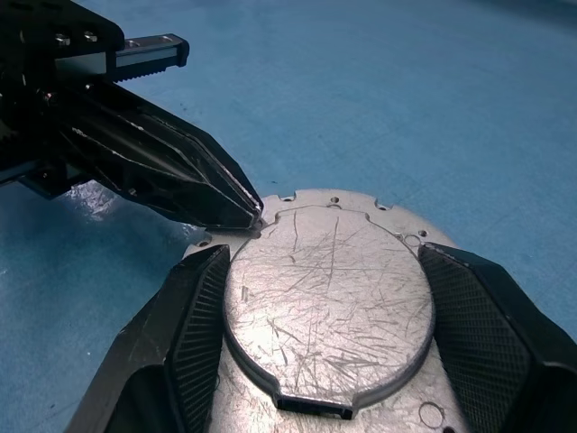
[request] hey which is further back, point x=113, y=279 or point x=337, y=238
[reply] point x=113, y=279
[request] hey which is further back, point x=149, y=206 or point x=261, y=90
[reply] point x=261, y=90
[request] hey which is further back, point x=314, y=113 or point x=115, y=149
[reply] point x=314, y=113
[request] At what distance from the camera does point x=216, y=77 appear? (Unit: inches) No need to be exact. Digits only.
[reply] 11
